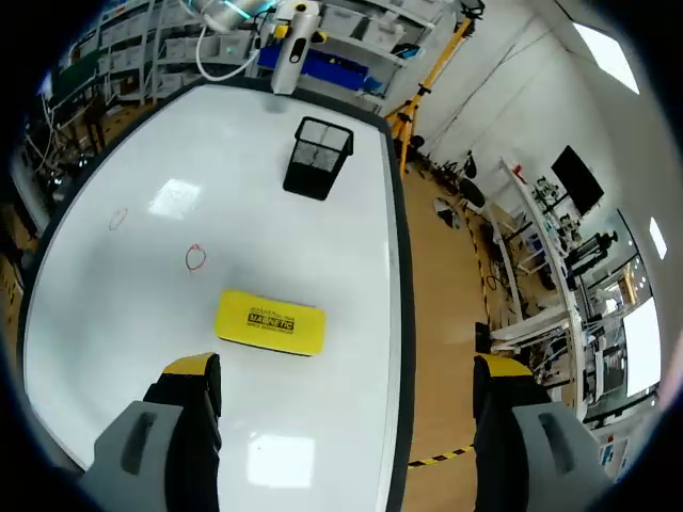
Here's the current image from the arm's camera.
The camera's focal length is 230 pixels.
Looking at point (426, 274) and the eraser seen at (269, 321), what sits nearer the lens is the eraser seen at (269, 321).
